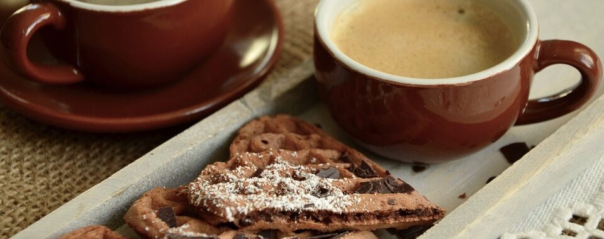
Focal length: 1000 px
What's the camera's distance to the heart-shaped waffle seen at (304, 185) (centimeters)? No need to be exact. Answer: 33 cm
